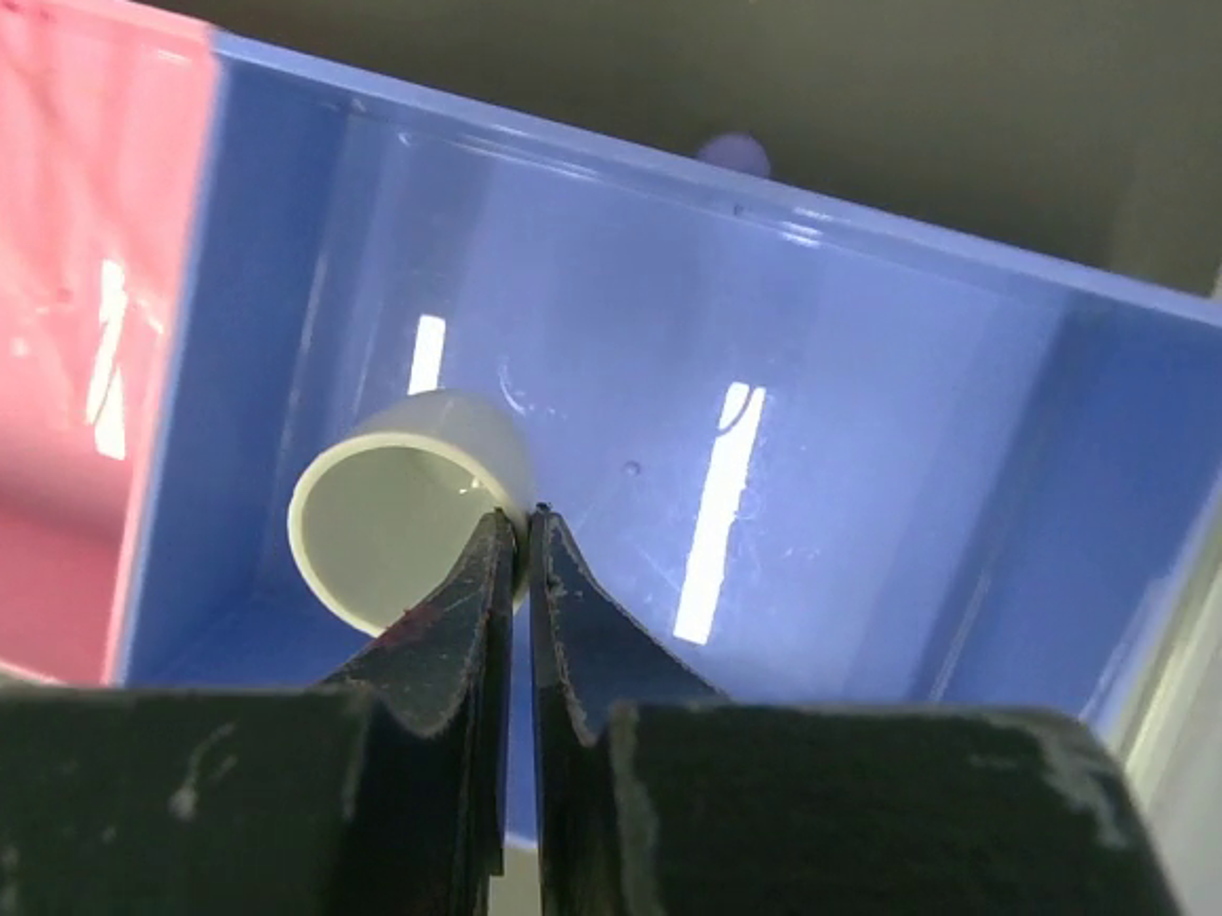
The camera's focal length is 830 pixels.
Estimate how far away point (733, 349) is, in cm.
24.0
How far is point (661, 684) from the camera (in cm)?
7.5
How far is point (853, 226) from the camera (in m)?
0.164
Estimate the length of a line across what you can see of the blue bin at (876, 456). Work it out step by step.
Physical span ~ 22.7 cm
Edges: (174, 359), (1205, 525)
Span in the image = sqrt((1205 - 174)**2 + (525 - 359)**2) = 1044 px
